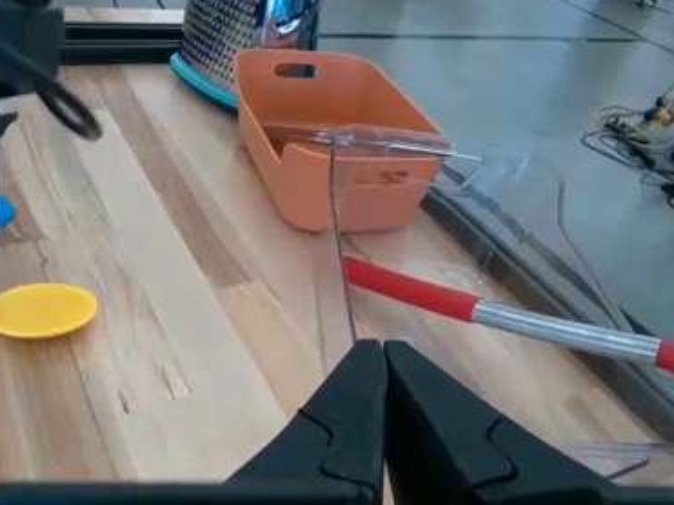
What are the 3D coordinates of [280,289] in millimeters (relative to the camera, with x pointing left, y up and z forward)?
(41, -27, 426)

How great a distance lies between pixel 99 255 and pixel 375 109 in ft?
1.017

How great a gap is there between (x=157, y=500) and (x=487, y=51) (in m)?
4.391

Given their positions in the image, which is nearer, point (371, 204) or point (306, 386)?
point (306, 386)

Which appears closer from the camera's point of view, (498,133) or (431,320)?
(431,320)

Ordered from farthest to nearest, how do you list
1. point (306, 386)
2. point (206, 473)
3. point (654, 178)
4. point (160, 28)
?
point (654, 178), point (160, 28), point (306, 386), point (206, 473)

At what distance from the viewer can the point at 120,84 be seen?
0.624 m

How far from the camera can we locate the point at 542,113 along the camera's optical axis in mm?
3418

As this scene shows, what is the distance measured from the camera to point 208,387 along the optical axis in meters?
0.344

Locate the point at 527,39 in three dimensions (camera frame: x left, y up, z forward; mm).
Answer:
(-1435, 1607, 4507)

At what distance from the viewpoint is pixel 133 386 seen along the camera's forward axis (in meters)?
0.333

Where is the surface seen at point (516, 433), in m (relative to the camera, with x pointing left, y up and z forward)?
(-0.021, -0.021, 0.069)

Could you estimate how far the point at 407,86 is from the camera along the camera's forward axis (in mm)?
3318

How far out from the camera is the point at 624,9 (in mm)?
5579

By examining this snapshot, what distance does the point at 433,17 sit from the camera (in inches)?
175.70

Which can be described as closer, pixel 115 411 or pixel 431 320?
pixel 115 411

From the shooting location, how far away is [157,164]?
51.7cm

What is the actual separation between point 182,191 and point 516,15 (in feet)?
16.909

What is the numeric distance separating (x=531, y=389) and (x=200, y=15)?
18.78 inches

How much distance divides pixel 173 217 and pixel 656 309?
2.122 m

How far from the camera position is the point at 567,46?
15.090 ft

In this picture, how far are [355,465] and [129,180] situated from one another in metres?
0.471

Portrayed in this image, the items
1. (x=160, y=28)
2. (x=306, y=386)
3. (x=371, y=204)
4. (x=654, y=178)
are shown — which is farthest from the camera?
(x=654, y=178)
